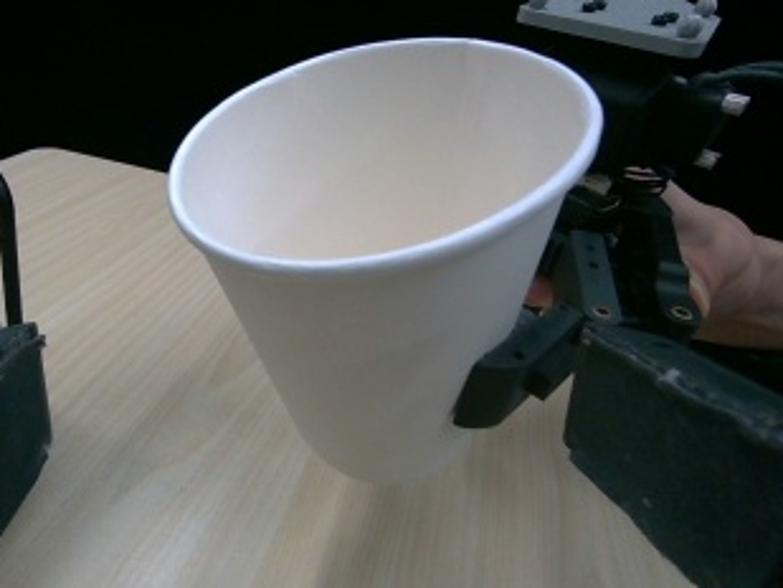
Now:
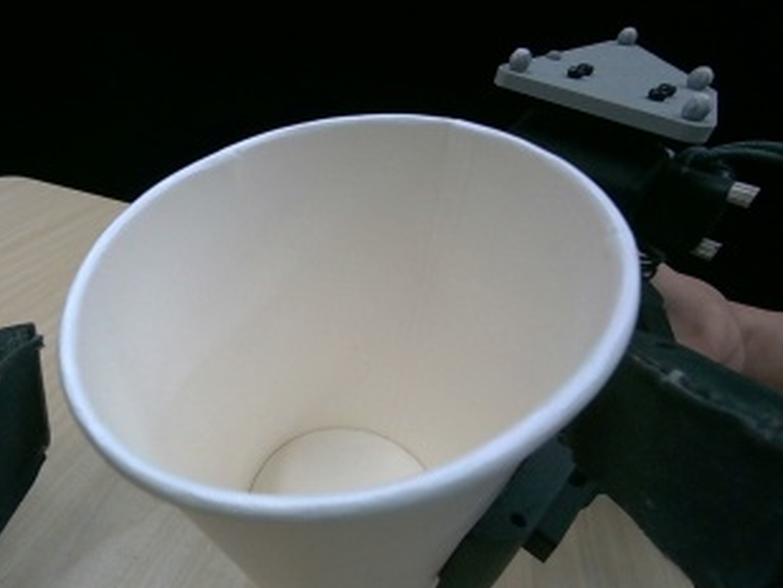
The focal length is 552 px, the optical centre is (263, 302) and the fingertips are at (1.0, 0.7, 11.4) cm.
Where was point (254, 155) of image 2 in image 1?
[311, 75]
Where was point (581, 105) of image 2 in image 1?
[590, 32]
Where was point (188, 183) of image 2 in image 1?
[257, 98]
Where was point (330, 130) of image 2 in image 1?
[374, 53]
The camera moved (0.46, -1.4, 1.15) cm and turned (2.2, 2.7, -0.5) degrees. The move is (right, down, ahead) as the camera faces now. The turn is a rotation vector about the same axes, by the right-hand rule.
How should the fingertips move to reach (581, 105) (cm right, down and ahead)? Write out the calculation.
Match in image 1: (590, 32)
Lens distortion: small
Without the rotation = (590, 32) rotated by (-2.2, -2.7, 0.5) degrees = (553, 67)
Disparity in y = 67 - 105 = -38 px
Pixels from centre = 67 - 302 = -235 px
Depth = (focal length · move down - pixels from centre · move ahead) / disparity = (552 · (-1.4) - (-235) · 1.15) / (-38) = (-772.8 - (-270.25)) / (-38) = -502.55 / (-38) = 13.2 cm
Right of the camera = (x - centre x) · depth / focal length = (581 - 263) · 13.2 / 552 = 7.6 cm
Down from the camera = (y - centre y) · depth / focal length = (105 - 302) · 13.2 / 552 = -4.7 cm
Offset = (right, down, depth) - fingertips = (7.6, -4.7, 13.2) - (1.0, 0.7, 11.4) = (6.6, -5.4, 1.8) cm
Is that point where the fingertips would close? no
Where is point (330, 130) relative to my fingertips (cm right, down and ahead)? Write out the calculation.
Match in image 1: (374, 53)
Lens distortion: small
Without the rotation = (374, 53) rotated by (-2.2, -2.7, 0.5) degrees = (348, 81)
Disparity in y = 81 - 130 = -49 px
Pixels from centre = 81 - 302 = -221 px
Depth = (focal length · move down - pixels from centre · move ahead) / disparity = (552 · (-1.4) - (-221) · 1.15) / (-49) = (-772.8 - (-254.15)) / (-49) = -518.65 / (-49) = 10.6 cm
Right of the camera = (x - centre x) · depth / focal length = (330 - 263) · 10.6 / 552 = 1.3 cm
Down from the camera = (y - centre y) · depth / focal length = (130 - 302) · 10.6 / 552 = -3.3 cm
Offset = (right, down, depth) - fingertips = (1.3, -3.3, 10.6) - (1.0, 0.7, 11.4) = (0.3, -4.0, -0.8) cm
Is that point where the fingertips would close? no
